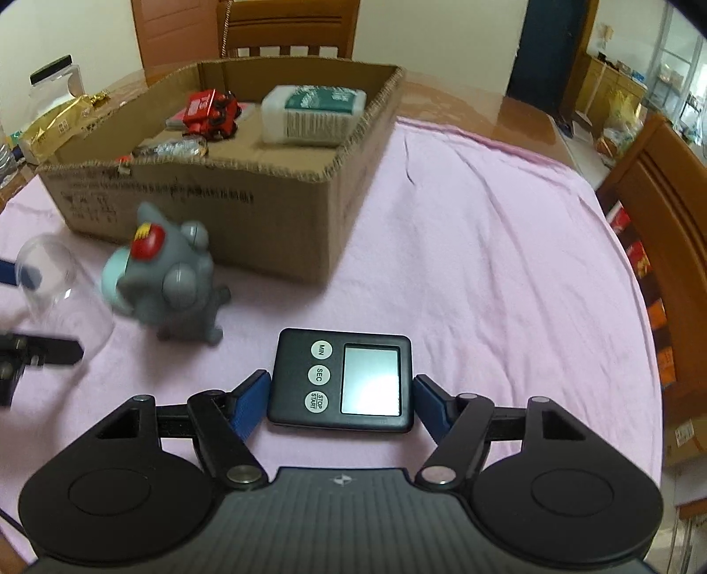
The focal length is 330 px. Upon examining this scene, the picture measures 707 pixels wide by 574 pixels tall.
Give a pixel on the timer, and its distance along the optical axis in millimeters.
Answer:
(343, 380), 135 millimeters

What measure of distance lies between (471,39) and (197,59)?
5.325 feet

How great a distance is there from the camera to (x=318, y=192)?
135 mm

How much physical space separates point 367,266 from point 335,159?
0.079m

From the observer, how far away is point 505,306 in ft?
0.611

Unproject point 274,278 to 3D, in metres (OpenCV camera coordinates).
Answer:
(-0.041, -0.015, 0.196)

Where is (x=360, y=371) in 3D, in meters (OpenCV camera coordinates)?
(0.008, 0.029, 0.137)

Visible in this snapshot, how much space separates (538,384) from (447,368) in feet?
0.184

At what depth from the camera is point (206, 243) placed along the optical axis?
0.146 m

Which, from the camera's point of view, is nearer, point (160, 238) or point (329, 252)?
point (160, 238)

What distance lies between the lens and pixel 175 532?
3.7cm

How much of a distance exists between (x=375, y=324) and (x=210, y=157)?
0.673 ft

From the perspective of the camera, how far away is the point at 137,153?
0.783 ft

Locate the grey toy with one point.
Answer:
(175, 276)

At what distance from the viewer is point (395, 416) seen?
127 mm

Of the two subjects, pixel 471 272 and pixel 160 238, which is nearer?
pixel 160 238

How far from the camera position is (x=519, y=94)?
8.506 feet

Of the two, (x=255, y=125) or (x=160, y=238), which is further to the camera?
(x=255, y=125)

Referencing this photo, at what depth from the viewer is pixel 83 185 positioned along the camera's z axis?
6.41 inches
